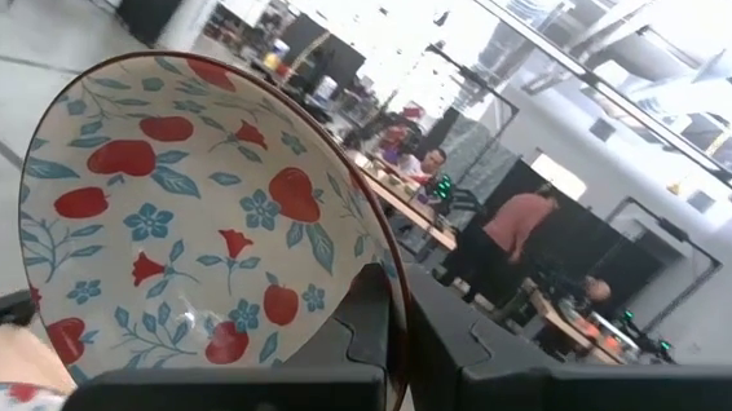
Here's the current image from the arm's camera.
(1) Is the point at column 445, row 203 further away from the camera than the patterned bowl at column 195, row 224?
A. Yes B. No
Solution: A
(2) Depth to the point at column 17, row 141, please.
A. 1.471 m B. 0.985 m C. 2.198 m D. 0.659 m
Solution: C
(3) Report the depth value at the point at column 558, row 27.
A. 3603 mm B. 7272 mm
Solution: A
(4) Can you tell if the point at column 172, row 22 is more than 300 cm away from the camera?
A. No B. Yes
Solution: B
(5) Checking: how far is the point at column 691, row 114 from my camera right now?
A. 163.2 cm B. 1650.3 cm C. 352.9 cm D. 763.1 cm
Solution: C
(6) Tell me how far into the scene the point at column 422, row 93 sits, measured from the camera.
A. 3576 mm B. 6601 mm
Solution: A
